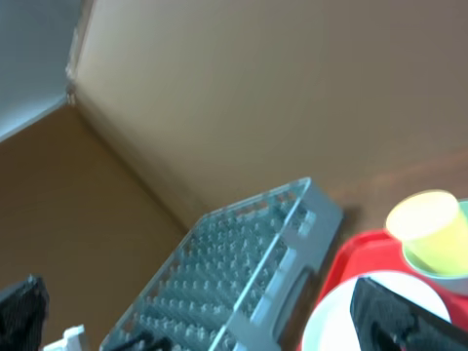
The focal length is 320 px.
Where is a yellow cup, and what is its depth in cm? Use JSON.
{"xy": [427, 223], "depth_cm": 35.4}
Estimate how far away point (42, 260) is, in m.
0.92
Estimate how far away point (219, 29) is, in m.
0.66
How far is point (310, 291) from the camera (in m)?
0.55
